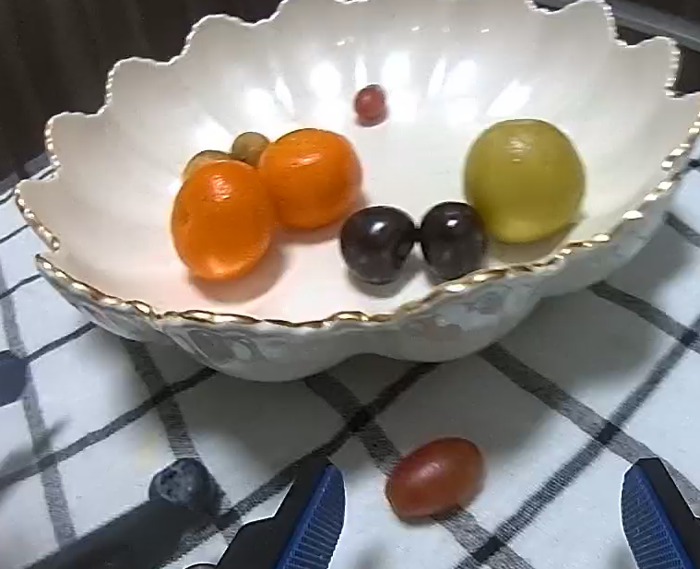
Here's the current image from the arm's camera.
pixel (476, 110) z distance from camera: 29.6 centimetres.
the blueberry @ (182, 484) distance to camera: 15.7 centimetres.
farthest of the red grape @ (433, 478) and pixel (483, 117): Pixel (483, 117).
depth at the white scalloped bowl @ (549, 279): 13.2 centimetres.
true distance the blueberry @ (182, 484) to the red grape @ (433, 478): 7.4 centimetres.
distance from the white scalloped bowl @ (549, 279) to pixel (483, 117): 18.4 centimetres.
